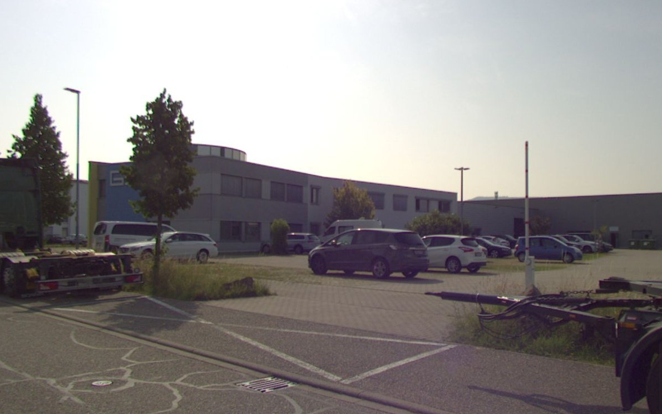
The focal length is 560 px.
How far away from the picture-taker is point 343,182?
55.4 metres

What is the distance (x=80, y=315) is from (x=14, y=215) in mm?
9571

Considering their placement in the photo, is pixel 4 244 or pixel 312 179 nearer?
pixel 4 244

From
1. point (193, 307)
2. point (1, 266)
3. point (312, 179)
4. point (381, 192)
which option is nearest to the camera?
point (193, 307)

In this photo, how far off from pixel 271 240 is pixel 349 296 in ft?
83.8

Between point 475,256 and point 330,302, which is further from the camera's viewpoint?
point 475,256

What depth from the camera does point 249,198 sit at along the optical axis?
1724 inches

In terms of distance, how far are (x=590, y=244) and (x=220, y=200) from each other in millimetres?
35287

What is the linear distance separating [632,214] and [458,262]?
67790mm

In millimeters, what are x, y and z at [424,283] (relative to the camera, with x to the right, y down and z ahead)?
(2902, 2301, 16982)

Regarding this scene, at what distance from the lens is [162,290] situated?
45.0 ft

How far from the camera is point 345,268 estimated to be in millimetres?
18937

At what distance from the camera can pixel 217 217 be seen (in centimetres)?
4038

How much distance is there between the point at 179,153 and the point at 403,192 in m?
48.7

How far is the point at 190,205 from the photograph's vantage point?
594 inches

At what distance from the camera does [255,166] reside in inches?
1746

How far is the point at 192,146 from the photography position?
16022 millimetres

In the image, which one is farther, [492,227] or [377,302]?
[492,227]

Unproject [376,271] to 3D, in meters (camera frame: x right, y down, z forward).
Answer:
(1.51, 2.07, 18.14)

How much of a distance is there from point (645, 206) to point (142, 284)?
261ft

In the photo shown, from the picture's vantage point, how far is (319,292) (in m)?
13.9

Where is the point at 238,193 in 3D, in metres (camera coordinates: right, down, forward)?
(-7.02, -0.97, 42.65)

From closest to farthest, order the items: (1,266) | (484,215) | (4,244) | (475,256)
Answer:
(1,266) < (4,244) < (475,256) < (484,215)
